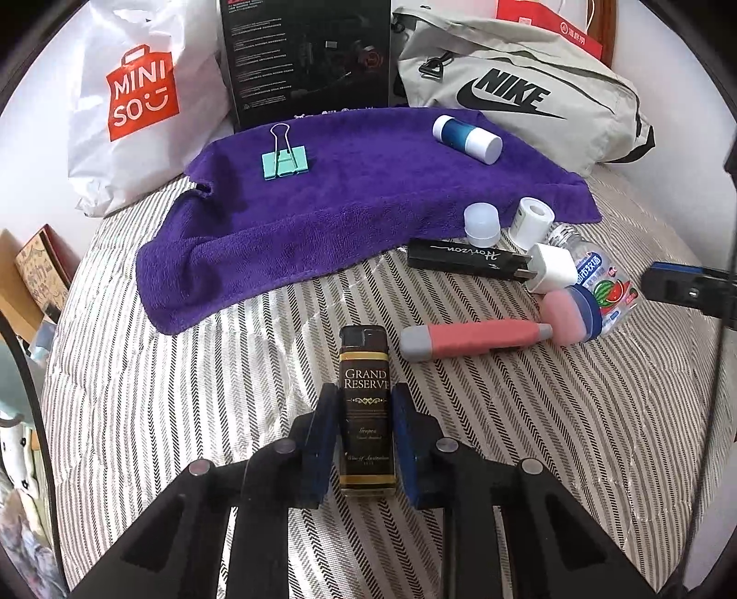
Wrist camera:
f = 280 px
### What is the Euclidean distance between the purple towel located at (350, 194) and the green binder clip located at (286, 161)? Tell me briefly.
Roughly 7.9 centimetres.

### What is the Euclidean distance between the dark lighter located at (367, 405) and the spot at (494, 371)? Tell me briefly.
Roughly 6.8 centimetres.

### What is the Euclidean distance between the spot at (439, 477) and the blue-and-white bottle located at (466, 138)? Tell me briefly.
Roughly 30.2 centimetres.

